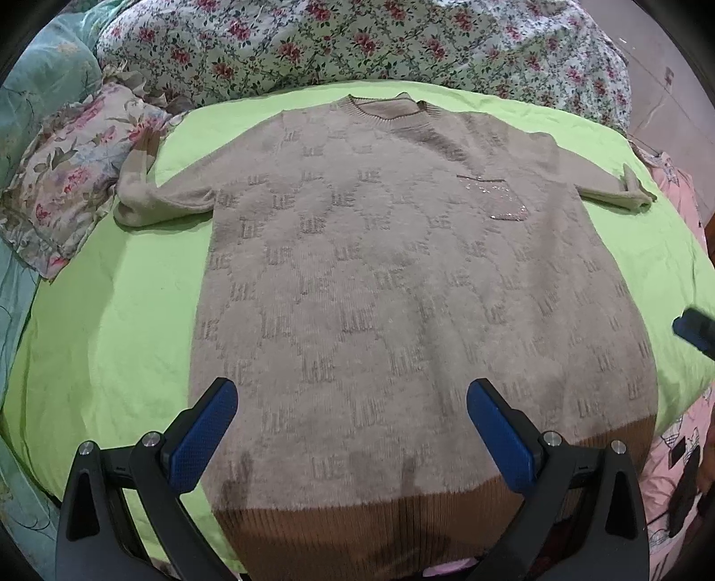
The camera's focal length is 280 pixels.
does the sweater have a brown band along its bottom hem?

yes, it does

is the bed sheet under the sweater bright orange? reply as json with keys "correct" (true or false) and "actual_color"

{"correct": false, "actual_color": "light green"}

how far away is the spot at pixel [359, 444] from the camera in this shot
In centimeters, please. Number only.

17.3

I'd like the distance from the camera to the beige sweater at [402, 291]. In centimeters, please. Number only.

23.1

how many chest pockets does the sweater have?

just one

